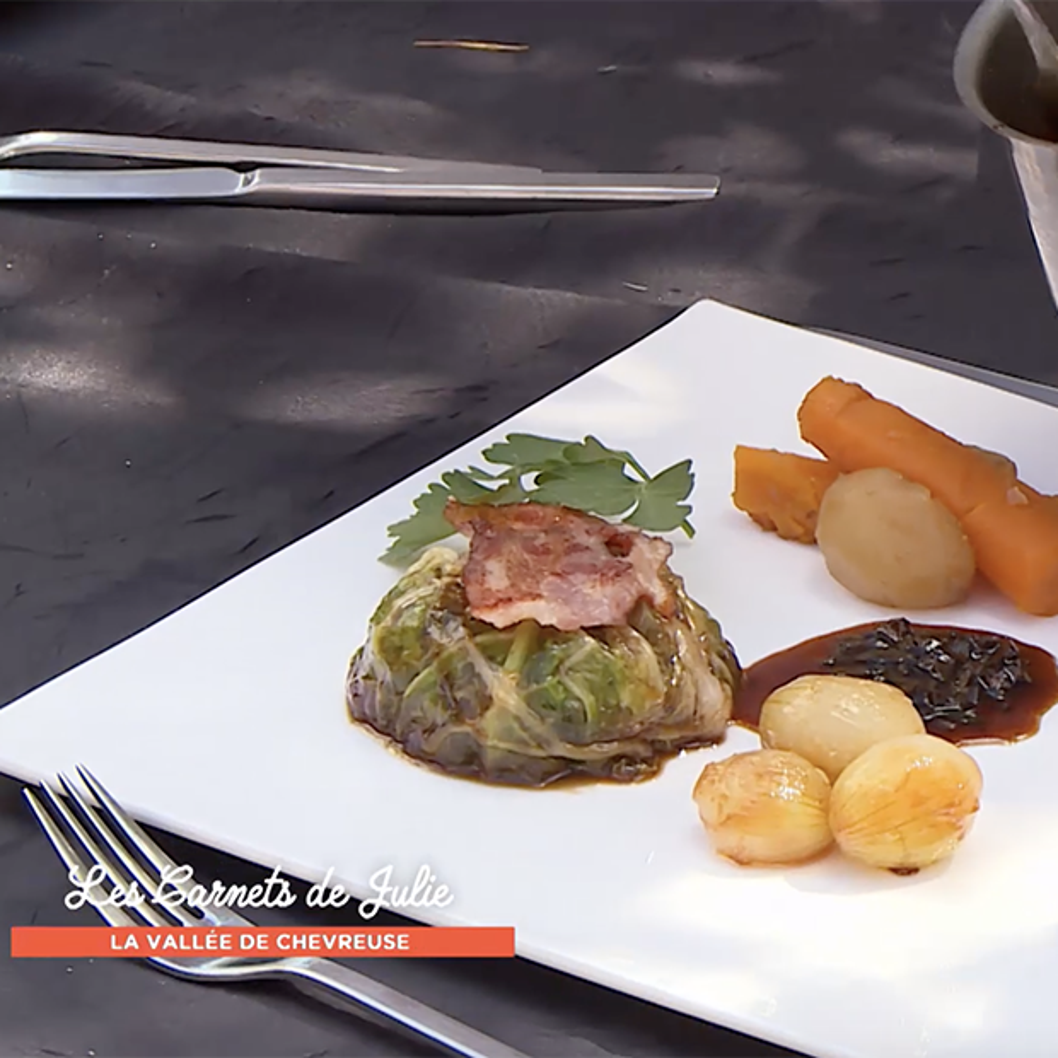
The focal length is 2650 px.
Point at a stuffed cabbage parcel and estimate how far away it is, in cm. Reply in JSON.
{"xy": [538, 685], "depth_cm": 57.2}
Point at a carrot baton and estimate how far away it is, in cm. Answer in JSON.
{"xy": [782, 490], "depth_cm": 65.8}
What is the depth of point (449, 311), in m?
0.805
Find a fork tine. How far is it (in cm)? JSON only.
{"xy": [122, 854], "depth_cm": 54.3}
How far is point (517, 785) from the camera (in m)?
0.564
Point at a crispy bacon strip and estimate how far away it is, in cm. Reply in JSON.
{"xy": [557, 565], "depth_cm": 58.5}
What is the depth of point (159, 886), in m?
0.536
